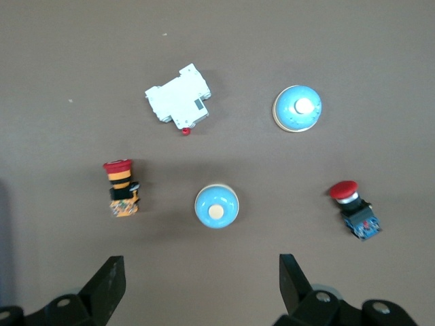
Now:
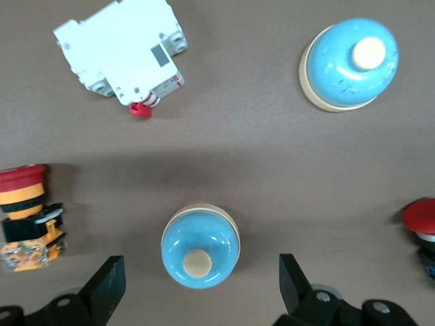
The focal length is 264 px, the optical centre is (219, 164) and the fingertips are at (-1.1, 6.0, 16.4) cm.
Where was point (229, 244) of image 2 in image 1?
[233, 203]
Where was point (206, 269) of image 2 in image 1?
[221, 214]
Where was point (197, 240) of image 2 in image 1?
[216, 200]
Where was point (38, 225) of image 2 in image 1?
[130, 191]
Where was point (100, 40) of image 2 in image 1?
[169, 96]
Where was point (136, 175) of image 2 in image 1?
[181, 167]
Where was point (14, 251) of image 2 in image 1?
[117, 205]
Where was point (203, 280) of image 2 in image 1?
[219, 221]
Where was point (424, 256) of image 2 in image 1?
[343, 215]
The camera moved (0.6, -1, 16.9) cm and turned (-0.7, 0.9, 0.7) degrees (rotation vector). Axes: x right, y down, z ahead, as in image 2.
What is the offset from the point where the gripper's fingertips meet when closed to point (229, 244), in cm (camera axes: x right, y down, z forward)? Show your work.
Same point in image 1: (233, 203)
Lens distortion: small
With the camera's turn undone = (233, 203) rotated by (0.7, -0.9, -0.7) degrees = (229, 200)
Shift in y = 200 - 244 = -44 px
Pixels from centre = 200 - 164 = 36 px
Depth = (focal length * move down - pixels from centre * move ahead) / shift = (264 * (-1) - 36 * 16.9) / (-44) = (-264 - 608.4) / (-44) = -872.4 / (-44) = 19.8 cm
Right of the camera = (x - centre x) * depth / focal length = (229 - 219) * 19.8 / 264 = 0.8 cm
Down from the camera = (y - centre y) * depth / focal length = (244 - 164) * 19.8 / 264 = 6.0 cm
Offset = (right, down, depth) - fingertips = (0.8, 6.0, 19.8) - (-1.1, 6.0, 16.4) = (1.9, 0.0, 3.4) cm
Between the fingers? no
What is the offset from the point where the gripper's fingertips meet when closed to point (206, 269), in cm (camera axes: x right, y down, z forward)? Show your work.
Same point in image 1: (221, 214)
Lens distortion: small
With the camera's turn undone = (221, 214) rotated by (0.7, -0.9, -0.7) degrees = (217, 211)
Shift in y = 211 - 269 = -58 px
Pixels from centre = 211 - 164 = 47 px
Depth = (focal length * move down - pixels from centre * move ahead) / shift = (264 * (-1) - 47 * 16.9) / (-58) = (-264 - 794.3) / (-58) = -1058.3 / (-58) = 18.2 cm
Right of the camera = (x - centre x) * depth / focal length = (206 - 219) * 18.2 / 264 = -0.9 cm
Down from the camera = (y - centre y) * depth / focal length = (269 - 164) * 18.2 / 264 = 7.2 cm
Offset = (right, down, depth) - fingertips = (-0.9, 7.2, 18.2) - (-1.1, 6.0, 16.4) = (0.2, 1.2, 1.8) cm
Between the fingers? no
